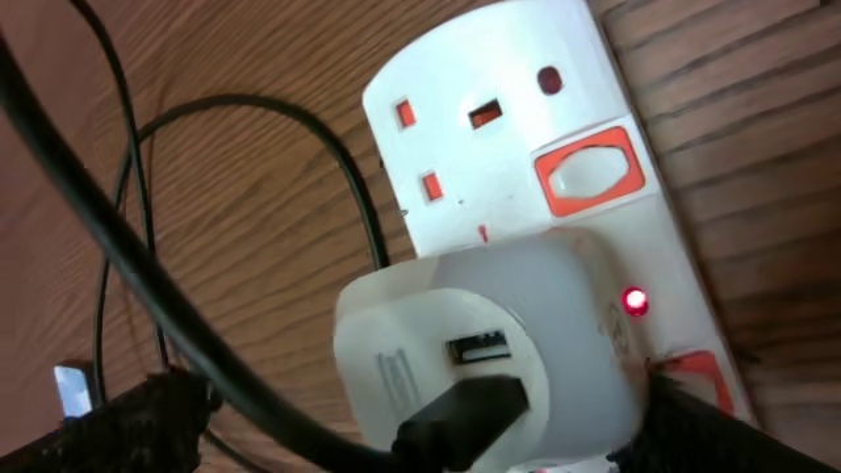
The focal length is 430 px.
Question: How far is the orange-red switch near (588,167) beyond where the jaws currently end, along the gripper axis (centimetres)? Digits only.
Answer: 2.5

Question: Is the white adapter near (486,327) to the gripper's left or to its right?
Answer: right

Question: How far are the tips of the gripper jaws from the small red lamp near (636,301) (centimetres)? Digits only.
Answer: 5.4

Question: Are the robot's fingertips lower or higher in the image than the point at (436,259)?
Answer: lower

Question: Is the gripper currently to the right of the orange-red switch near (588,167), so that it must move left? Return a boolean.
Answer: false

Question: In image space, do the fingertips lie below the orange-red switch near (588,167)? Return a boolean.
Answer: true

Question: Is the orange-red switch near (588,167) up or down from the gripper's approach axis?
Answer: up

